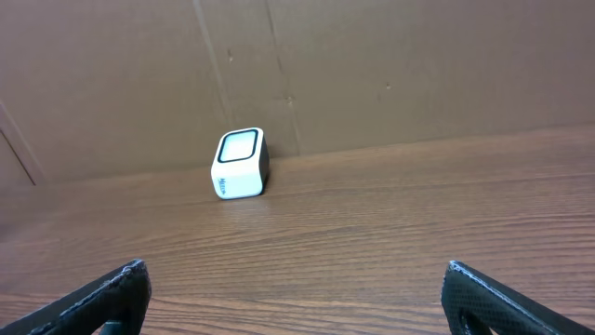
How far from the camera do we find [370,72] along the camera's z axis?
1.836 ft

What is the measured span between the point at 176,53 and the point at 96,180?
0.43m

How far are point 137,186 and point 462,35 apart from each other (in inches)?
28.68

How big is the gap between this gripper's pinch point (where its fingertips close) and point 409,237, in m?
0.31

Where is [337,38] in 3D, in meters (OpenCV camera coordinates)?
(0.077, -0.232, 0.548)

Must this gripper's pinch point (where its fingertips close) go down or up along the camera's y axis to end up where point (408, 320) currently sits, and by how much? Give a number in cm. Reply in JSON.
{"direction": "down", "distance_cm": 10.4}

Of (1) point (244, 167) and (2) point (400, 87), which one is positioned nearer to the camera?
(1) point (244, 167)

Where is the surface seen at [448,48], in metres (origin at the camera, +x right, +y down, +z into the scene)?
(0.264, -0.201, 0.515)

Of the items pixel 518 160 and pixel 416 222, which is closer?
pixel 416 222

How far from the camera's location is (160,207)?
0.58m

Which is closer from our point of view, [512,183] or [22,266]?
[512,183]

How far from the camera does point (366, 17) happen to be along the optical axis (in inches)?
20.55

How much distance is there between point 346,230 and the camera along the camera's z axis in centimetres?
40.1

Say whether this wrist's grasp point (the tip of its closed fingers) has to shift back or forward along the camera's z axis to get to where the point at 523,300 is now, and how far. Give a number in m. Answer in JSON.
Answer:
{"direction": "back", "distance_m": 0.028}

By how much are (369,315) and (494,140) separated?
42.5 centimetres

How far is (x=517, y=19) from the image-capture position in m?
0.48

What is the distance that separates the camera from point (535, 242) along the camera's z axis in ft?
1.04

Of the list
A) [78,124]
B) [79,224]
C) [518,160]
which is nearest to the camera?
[518,160]

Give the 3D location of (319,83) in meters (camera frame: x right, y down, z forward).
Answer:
(0.048, -0.162, 0.590)

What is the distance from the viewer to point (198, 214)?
525 mm

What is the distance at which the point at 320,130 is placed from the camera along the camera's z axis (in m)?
0.63

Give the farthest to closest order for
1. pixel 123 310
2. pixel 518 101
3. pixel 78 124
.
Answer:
pixel 78 124, pixel 518 101, pixel 123 310

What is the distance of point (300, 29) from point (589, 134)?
51.2cm

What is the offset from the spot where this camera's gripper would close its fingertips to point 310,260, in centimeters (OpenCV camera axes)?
(1.9, 7.9, 27.0)

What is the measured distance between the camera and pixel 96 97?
72.4 cm

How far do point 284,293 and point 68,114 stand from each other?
771mm

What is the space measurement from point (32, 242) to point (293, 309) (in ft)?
1.82
